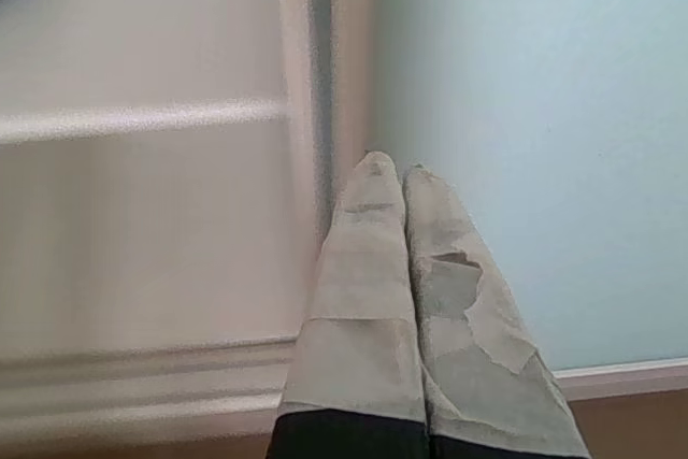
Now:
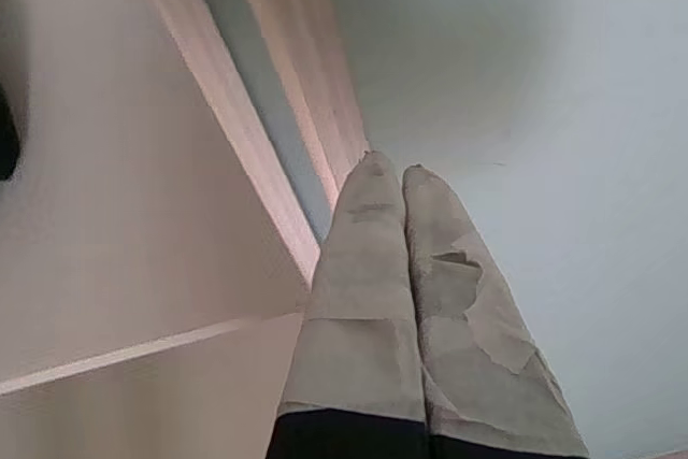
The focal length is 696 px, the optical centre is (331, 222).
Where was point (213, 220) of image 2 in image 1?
[198, 33]
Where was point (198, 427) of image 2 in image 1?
[129, 293]
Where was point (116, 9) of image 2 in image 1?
out of view
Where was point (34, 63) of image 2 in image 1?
out of view
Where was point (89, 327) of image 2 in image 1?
[75, 92]
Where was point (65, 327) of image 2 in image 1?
[53, 89]
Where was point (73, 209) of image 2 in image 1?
[76, 8]
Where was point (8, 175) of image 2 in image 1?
out of view
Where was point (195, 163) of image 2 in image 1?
out of view
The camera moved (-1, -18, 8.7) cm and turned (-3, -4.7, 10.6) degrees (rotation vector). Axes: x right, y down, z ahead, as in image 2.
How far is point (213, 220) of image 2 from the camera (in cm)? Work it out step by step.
In image 1: (198, 33)
Lens distortion: small
With the camera's turn undone = (198, 33) rotated by (3, 4.7, -10.6) degrees = (219, 19)
Parallax in y = 19 − 220 = -201 px
Pixels from centre = 19 − 222 = -203 px
Depth = (focal length × move down − pixels from centre × move ahead) / parallax = (696 × (-18) − (-203) × 8.7) / (-201) = (-12528 − (-1766.1)) / (-201) = -10761.9 / (-201) = 53.5 cm
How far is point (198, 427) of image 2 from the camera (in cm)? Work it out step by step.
In image 1: (129, 293)
Lens distortion: small
With the camera's turn undone = (129, 293) rotated by (3, 4.7, -10.6) degrees = (203, 285)
Parallax in y = 285 − 427 = -142 px
Pixels from centre = 285 − 222 = 63 px
Depth = (focal length × move down − pixels from centre × move ahead) / parallax = (696 × (-18) − 63 × 8.7) / (-142) = (-12528 − 548.1) / (-142) = -13076.1 / (-142) = 92.1 cm
